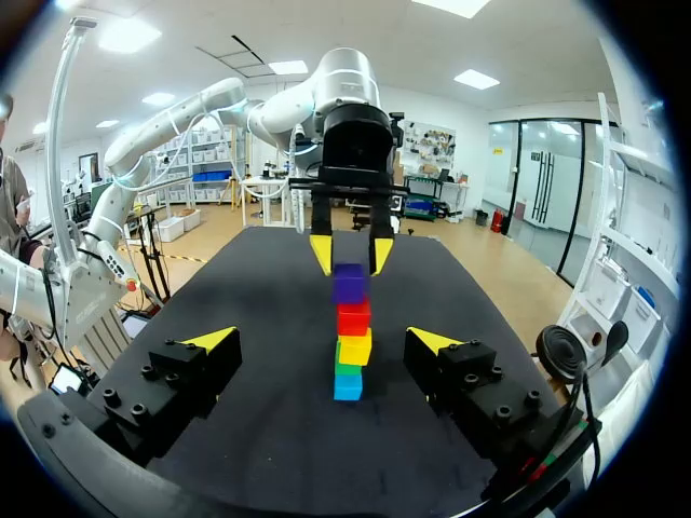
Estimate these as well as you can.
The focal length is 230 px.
Which lies at the greater depth: the point at (219, 268) or the purple cube at (349, 284)?
[A] the point at (219, 268)
[B] the purple cube at (349, 284)
-> A
What's the extra depth of the point at (253, 352) beyond the point at (350, 283)?
[A] 4 centimetres
[B] 8 centimetres
-> B
I need to know which of the point at (492, 220) and the point at (363, 376) is farther from the camera.
[A] the point at (492, 220)
[B] the point at (363, 376)
-> A
What distance separates the point at (337, 125) from the camera?
[A] 19 centimetres
[B] 43 centimetres
[C] 28 centimetres
-> A
Find the real distance, not the image one, between the purple cube at (349, 284) and the point at (219, 268).
[A] 154 centimetres
[B] 21 centimetres
[C] 79 centimetres
[D] 40 centimetres
-> D
How far apart, point to point, are the point at (253, 234) and the point at (363, 376)?
[A] 39 centimetres
[B] 56 centimetres
-> B
Estimate how far the point at (337, 125) lies from the point at (253, 352) in the physical scene.
[A] 18 centimetres
[B] 11 centimetres
[C] 30 centimetres
-> C
